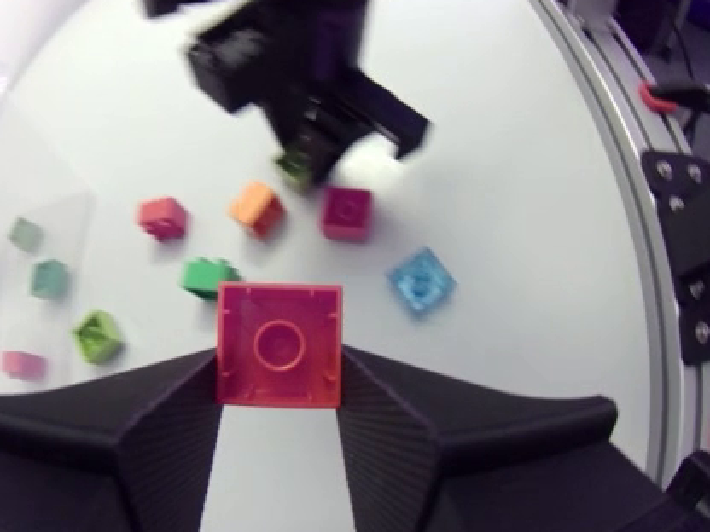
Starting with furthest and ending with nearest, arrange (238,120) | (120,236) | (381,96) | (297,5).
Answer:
(238,120) → (120,236) → (381,96) → (297,5)

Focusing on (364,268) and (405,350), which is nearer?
(405,350)

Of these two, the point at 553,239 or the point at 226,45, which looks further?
the point at 553,239

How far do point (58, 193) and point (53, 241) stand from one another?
4.5 centimetres

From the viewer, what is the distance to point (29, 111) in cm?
41.1

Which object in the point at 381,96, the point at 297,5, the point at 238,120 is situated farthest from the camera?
the point at 238,120

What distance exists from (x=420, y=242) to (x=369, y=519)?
0.215 metres

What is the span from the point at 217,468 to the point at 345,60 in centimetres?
26.7

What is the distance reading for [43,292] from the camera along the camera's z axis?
0.231m

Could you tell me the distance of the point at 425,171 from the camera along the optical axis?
0.288 m

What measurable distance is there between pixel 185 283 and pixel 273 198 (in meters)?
0.087

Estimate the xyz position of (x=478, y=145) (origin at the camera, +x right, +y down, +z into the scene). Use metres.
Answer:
(0.103, -0.094, 0.292)

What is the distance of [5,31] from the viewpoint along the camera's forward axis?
419mm

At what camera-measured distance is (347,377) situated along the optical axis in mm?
91

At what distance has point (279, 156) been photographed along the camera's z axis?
0.281 meters

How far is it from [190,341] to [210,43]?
201 mm

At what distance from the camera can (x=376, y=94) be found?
0.199 meters

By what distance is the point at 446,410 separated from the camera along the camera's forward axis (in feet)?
0.180

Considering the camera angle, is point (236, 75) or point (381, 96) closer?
point (236, 75)

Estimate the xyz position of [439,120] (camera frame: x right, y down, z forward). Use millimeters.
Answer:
(75, -120, 305)

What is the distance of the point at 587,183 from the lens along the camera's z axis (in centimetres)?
27.1

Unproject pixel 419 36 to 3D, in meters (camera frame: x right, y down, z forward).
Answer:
(0.076, -0.233, 0.347)

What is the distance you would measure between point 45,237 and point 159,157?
0.138 meters
